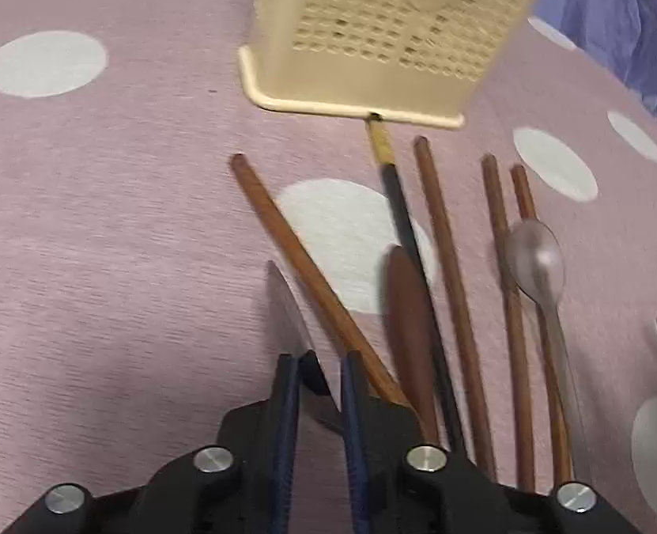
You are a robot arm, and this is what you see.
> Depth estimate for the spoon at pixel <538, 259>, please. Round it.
approx. 20 cm
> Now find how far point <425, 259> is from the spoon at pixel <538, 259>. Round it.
approx. 5 cm
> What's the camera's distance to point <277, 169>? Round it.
approx. 21 cm
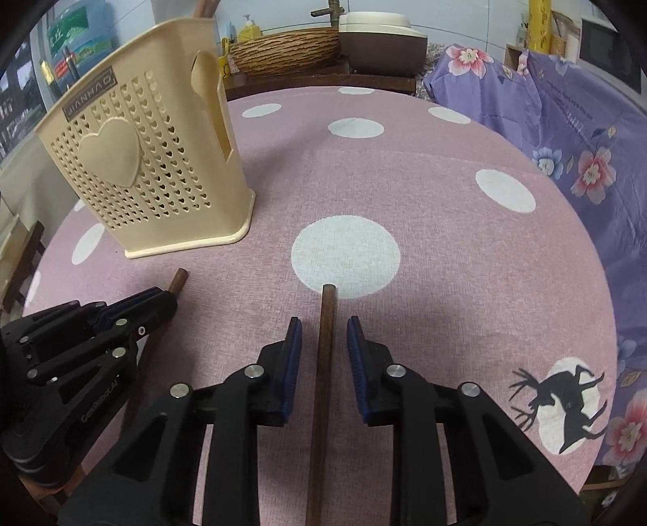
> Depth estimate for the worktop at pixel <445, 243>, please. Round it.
approx. 16 cm
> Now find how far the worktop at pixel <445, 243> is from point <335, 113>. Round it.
approx. 27 cm
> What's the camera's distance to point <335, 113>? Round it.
approx. 32 cm
